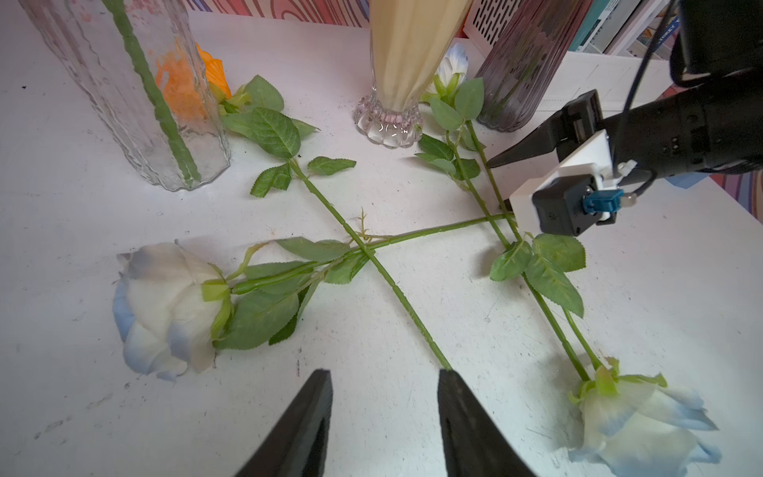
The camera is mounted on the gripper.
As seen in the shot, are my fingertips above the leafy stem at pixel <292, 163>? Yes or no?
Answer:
no
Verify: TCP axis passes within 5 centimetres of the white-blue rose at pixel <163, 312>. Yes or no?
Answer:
no
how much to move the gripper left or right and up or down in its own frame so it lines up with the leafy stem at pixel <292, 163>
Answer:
left 9.1 centimetres and up 2.6 centimetres
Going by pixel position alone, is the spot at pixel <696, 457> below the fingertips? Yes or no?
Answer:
yes
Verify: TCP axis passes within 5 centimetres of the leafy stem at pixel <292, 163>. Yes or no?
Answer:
no
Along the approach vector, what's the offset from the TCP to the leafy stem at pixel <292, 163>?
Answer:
21.0 centimetres
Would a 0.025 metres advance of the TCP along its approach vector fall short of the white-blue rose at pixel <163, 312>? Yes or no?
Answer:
yes
